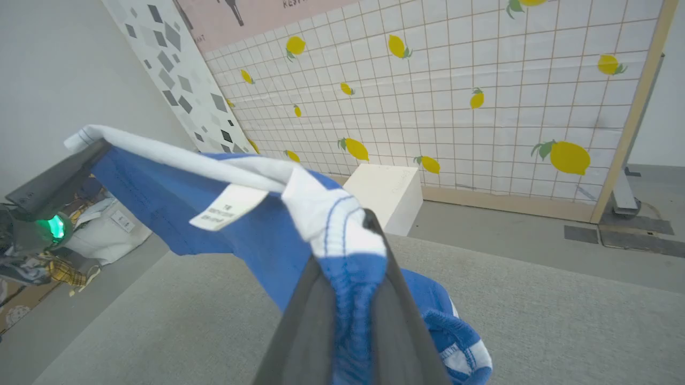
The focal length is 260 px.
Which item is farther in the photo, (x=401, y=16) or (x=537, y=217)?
(x=537, y=217)

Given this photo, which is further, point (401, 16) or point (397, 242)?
point (401, 16)

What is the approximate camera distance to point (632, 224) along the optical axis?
622 mm

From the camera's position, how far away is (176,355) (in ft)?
1.04

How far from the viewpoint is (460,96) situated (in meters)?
0.64

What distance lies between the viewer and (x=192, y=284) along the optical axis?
1.346ft

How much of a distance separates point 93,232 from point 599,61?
178.9 centimetres

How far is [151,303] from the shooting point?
0.41 meters

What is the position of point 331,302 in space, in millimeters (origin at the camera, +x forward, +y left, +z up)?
(66, 2, -27)

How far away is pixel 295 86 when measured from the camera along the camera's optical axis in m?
0.89

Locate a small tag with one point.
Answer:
(227, 205)

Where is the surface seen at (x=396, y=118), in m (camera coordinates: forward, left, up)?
(0.773, -0.164, 0.213)

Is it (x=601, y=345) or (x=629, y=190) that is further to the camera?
(x=629, y=190)

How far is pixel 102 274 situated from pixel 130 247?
6.46 inches

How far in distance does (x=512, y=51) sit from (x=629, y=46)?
18.5cm

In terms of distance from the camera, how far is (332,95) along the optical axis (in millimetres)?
836

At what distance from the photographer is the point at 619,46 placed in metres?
0.44

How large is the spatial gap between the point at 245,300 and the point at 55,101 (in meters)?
1.80

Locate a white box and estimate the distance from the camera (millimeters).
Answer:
[385,193], 798 millimeters
